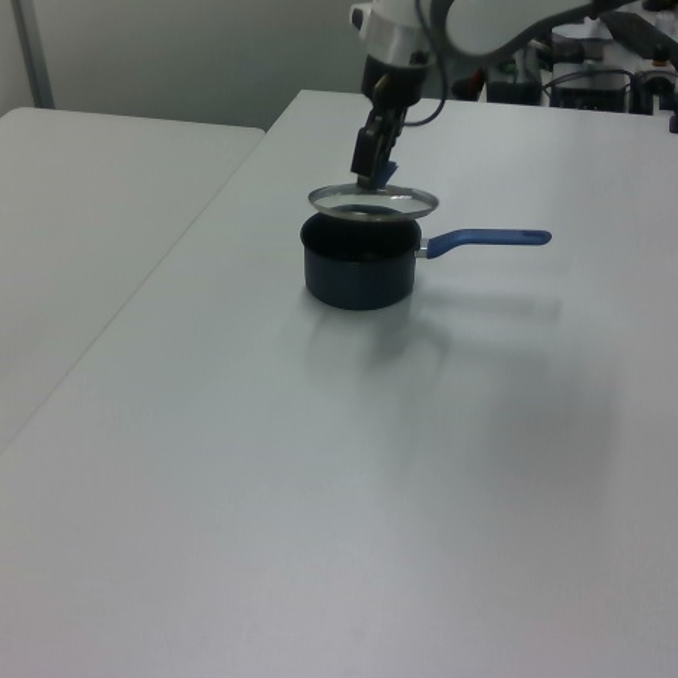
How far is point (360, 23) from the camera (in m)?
1.062
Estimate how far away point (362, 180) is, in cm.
113.0
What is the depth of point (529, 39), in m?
0.878
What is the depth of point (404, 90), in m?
1.043
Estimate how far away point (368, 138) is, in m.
1.059
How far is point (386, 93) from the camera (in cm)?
104.8
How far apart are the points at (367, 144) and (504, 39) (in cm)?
23.1
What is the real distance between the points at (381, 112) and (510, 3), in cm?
23.7
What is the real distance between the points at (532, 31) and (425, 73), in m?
0.191
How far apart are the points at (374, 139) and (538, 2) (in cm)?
26.0
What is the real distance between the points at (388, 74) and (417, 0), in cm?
10.6
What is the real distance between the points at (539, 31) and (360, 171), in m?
0.310
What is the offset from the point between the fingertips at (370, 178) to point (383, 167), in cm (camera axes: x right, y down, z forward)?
1.9, -1.8, 1.2
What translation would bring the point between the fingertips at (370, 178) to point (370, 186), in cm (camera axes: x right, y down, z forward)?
-0.5, 1.5, -3.3
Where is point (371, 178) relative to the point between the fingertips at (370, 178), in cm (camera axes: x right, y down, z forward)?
-0.4, 0.7, -4.0
